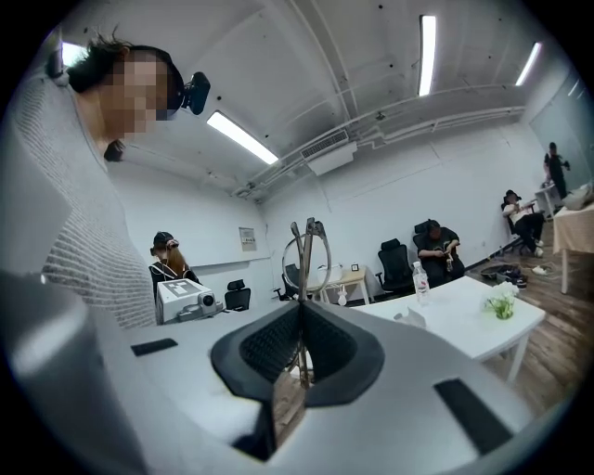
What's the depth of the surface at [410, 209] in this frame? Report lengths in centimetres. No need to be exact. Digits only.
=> 220
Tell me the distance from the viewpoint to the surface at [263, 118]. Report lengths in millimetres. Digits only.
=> 1783
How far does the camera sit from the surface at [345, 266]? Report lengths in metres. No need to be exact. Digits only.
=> 2.68
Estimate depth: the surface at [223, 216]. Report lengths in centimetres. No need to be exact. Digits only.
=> 254
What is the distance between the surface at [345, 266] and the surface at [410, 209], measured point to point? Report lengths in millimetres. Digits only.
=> 1681
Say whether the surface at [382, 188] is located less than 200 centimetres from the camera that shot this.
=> no
